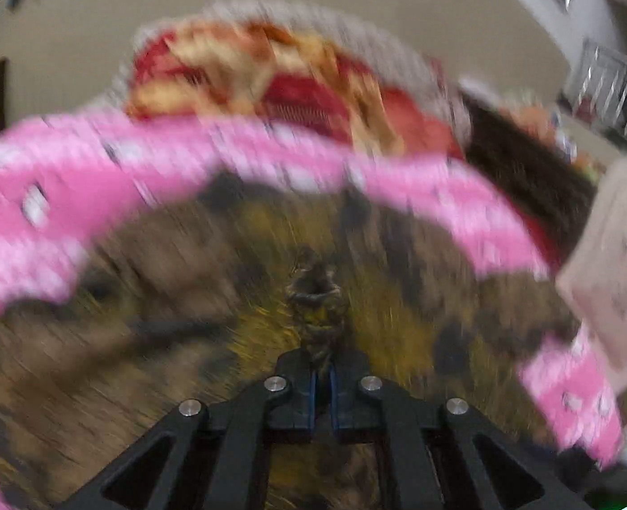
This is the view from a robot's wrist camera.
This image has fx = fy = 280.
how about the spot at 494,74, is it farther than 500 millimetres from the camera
Yes
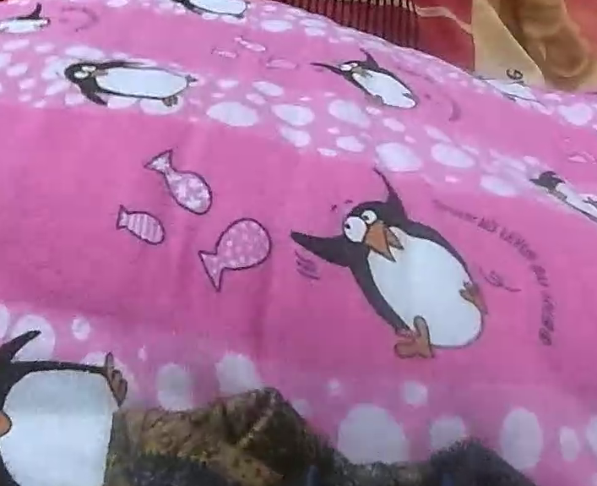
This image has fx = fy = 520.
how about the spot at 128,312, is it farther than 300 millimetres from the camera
No
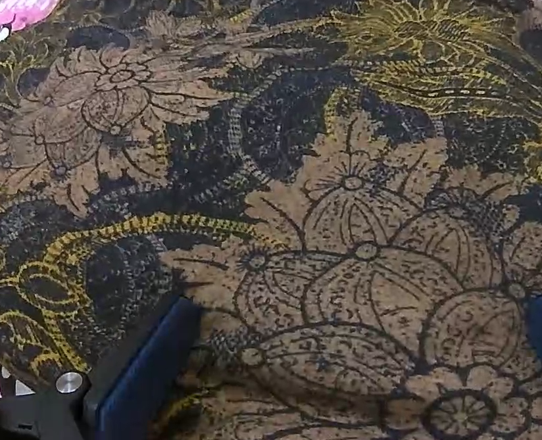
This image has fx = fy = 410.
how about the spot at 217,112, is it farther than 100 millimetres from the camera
Yes
